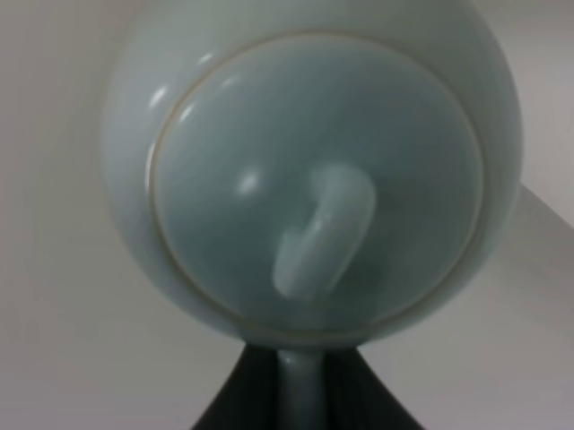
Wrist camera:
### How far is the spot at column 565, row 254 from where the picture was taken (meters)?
0.280

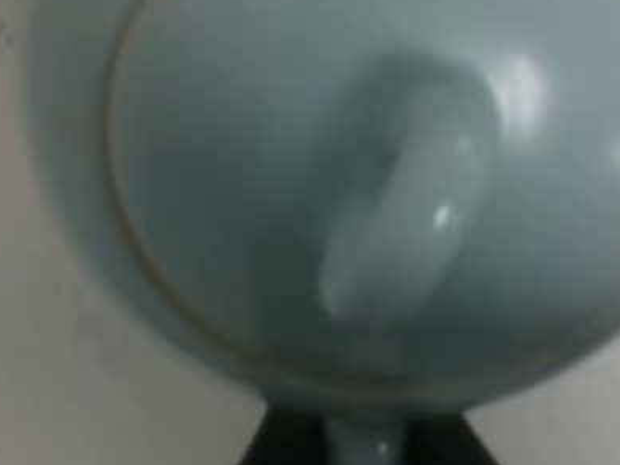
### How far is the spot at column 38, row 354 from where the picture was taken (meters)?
0.272

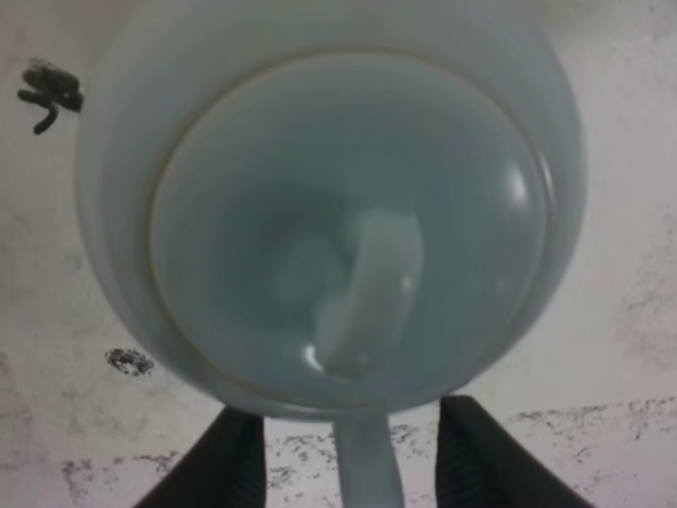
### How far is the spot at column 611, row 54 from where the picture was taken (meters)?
0.143

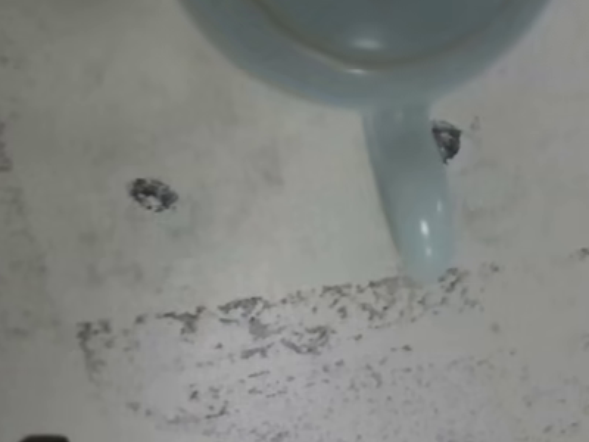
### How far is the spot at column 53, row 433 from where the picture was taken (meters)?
0.243

